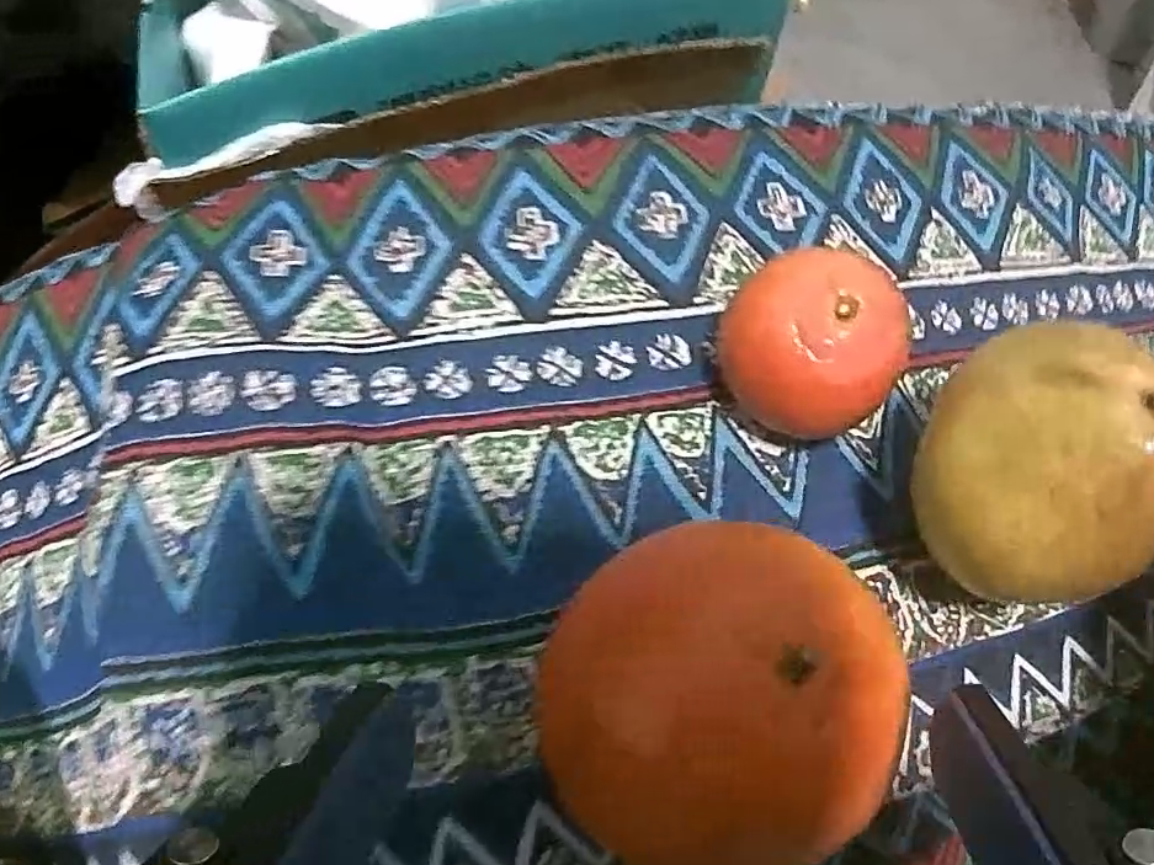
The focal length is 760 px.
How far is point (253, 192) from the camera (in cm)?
17.6
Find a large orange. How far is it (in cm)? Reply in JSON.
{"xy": [726, 703], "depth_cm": 10.7}
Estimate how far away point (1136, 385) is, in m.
0.121
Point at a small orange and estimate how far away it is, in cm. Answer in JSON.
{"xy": [815, 358], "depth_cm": 15.9}
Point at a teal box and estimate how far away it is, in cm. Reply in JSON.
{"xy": [452, 51], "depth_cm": 29.7}
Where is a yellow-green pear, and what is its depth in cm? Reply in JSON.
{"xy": [1056, 463], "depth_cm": 12.8}
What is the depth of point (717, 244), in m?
0.205
